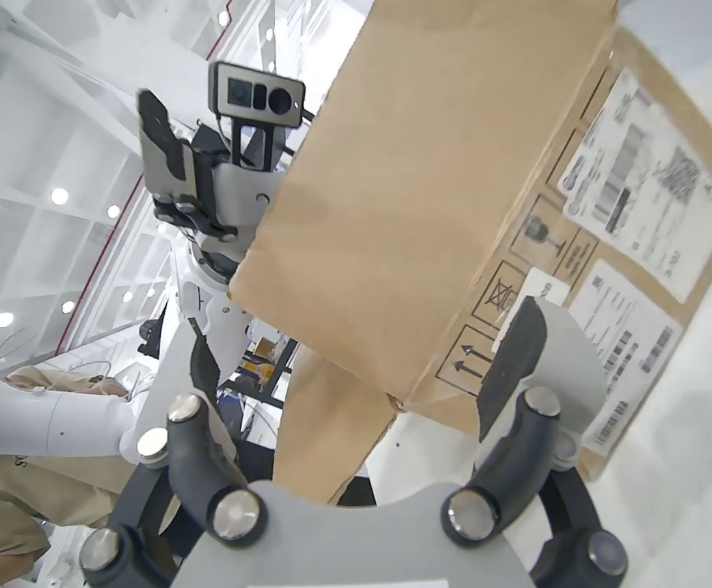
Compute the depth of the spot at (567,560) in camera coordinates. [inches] 2.5 inches.
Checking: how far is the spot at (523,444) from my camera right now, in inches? 2.7 inches.
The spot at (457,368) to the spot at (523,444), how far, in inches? 4.2 inches.
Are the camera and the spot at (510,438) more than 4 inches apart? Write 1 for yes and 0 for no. 0
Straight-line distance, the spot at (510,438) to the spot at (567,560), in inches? 1.1 inches.
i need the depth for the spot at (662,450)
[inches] 7.1 inches.
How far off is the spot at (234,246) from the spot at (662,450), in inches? 11.7 inches.
